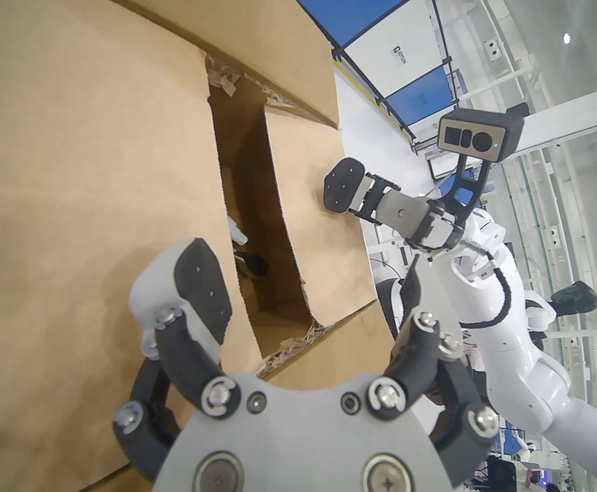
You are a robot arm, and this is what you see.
1. please estimate depth for the dark bottle at x=251, y=265
I need it in millimetres. Reply in plain English.
About 327mm from the camera.
2. please estimate depth for the white cap at x=239, y=235
I need it in millimetres. Reply in plain English.
About 314mm from the camera.
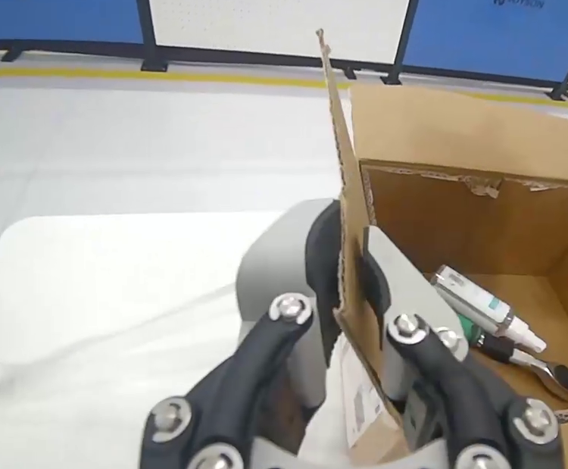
3. please estimate depth for the spot at x=510, y=85
I need it in millimetres. Reply in plain English.
About 2562mm from the camera.
4. please estimate depth for the white bottle at x=478, y=304
I need it in millimetres. Reply in plain English.
About 364mm from the camera.
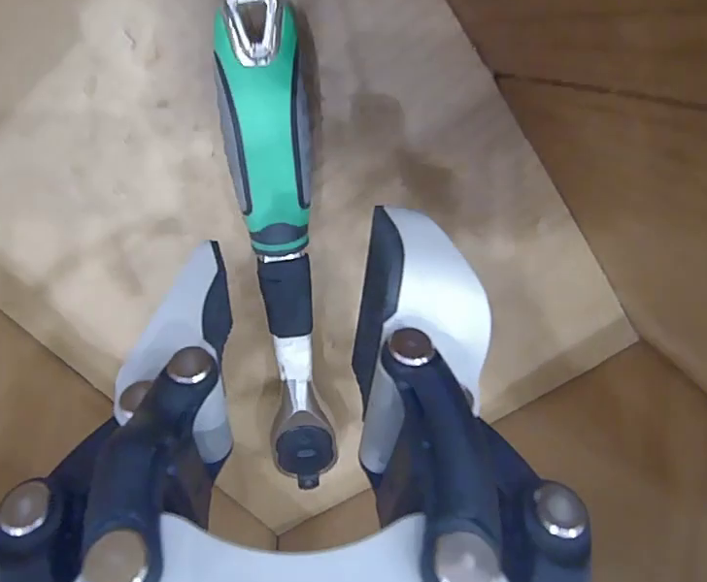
5. please estimate depth for the green-handled wrench at x=263, y=129
I need it in millimetres. Reply in plain English.
About 136mm from the camera.
6. please estimate depth for the box floor at x=27, y=118
I need it in millimetres. Reply in plain English.
About 157mm from the camera.
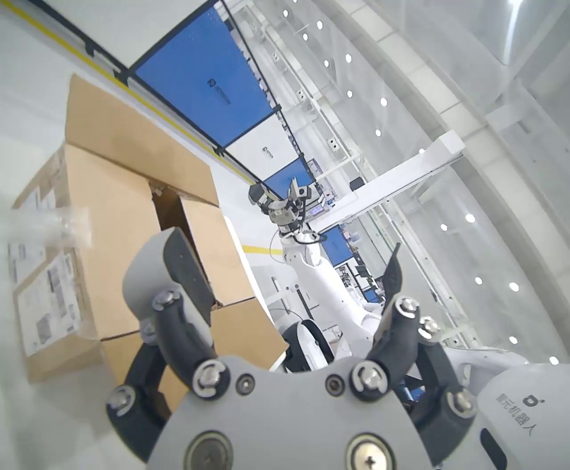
7. please estimate depth for the spot at x=229, y=187
I need it in millimetres. Reply in plain English.
About 3084mm from the camera.
8. please estimate depth for the box at x=111, y=214
I need it in millimetres. Reply in plain English.
About 247mm from the camera.
